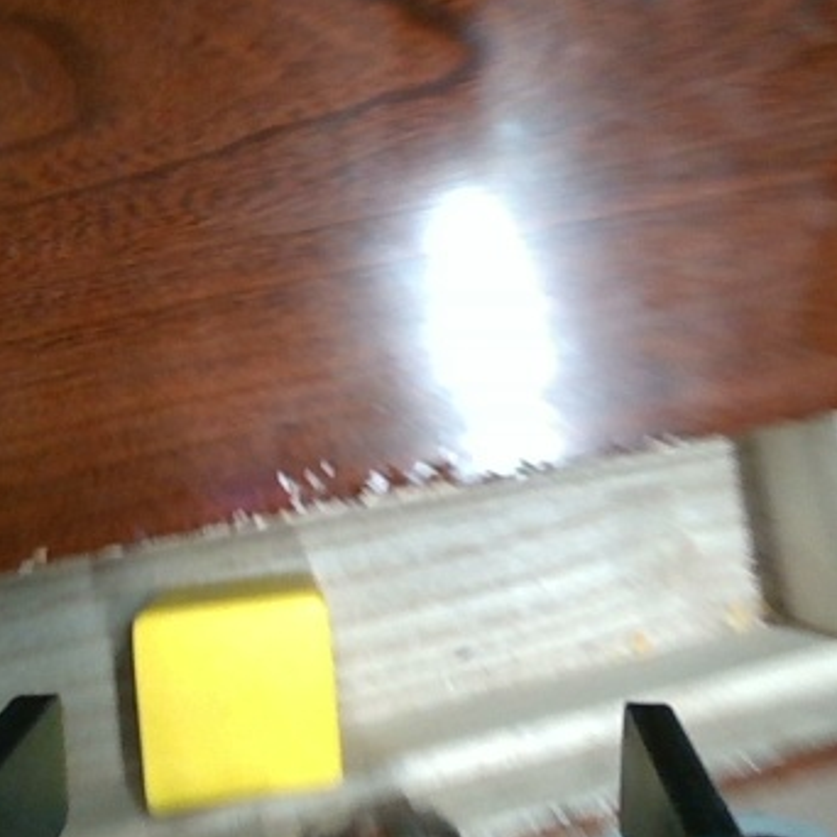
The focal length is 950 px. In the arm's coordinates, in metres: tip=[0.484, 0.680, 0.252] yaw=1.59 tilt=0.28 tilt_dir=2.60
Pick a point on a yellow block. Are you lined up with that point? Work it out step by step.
Yellow block: at (238, 688)
Going straight down, the gripper lands at: (322, 645)
Error right in the picture ~ -0.022 m
Error up in the picture ~ -0.011 m
Picture right, in the arm's axes = (cos(yaw), sin(yaw)) = (cos(1.59), sin(1.59)) = (-0.019, 1.000)
Picture up, in the arm's axes = (-sin(yaw), cos(yaw)) = (-1.000, -0.019)
Move = error right * picture right + error up * picture up = -0.022 * (-0.019, 1.000) + (-0.011) * (-1.000, -0.019) = (0.011, -0.022) m
New position = tip + move = (0.484, 0.680) + (0.011, -0.022) = (0.495, 0.658) m
Length of the move = sqrt(0.011**2 + (-0.022)**2) = 0.025 m
Lined up (within 0.02 m)? 0.025 >= 0.02, so no
